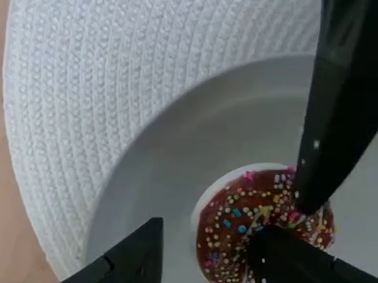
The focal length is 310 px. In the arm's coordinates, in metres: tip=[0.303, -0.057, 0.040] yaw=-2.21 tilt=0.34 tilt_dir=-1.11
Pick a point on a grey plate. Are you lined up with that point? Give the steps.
Grey plate: pixel (145, 165)
Where the gripper would land: (196, 231)
Gap right in the picture ≈ -0.015 m
Gap up in the picture ≈ 0.023 m
Picture right, in the arm's axes = (cos(yaw), sin(yaw)) = (cos(-2.21), sin(-2.21)) = (-0.597, -0.803)
Picture up, in the arm's axes = (-sin(yaw), cos(yaw)) = (0.803, -0.597)
Move = gap right × picture right + gap up × picture up = -0.015 × (-0.597, -0.803) + 0.023 × (0.803, -0.597) = (0.027, -0.002) m
New position = tip + move = (0.303, -0.057) + (0.027, -0.002) = (0.330, -0.059) m
Distance to move = √(0.027² + (-0.002)²) = 0.027 m
Lined up (within 0.02 m)? 0.027 ≥ 0.02, so no
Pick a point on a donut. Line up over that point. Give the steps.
Donut: pixel (257, 227)
Where the gripper would land: (196, 231)
Gap right in the picture ≈ 0.014 m
Gap up in the picture ≈ 0.004 m
Picture right, in the arm's axes = (cos(yaw), sin(yaw)) = (cos(-2.21), sin(-2.21)) = (-0.597, -0.803)
Picture up, in the arm's axes = (-sin(yaw), cos(yaw)) = (0.803, -0.597)
Move = gap right × picture right + gap up × picture up = 0.014 × (-0.597, -0.803) + 0.004 × (0.803, -0.597) = (-0.005, -0.014) m
New position = tip + move = (0.303, -0.057) + (-0.005, -0.014) = (0.298, -0.071) m
Distance to move = √((-0.005)² + (-0.014)²) = 0.015 m
Lined up before the move (within 0.02 m)? 0.015 < 0.02, so yes
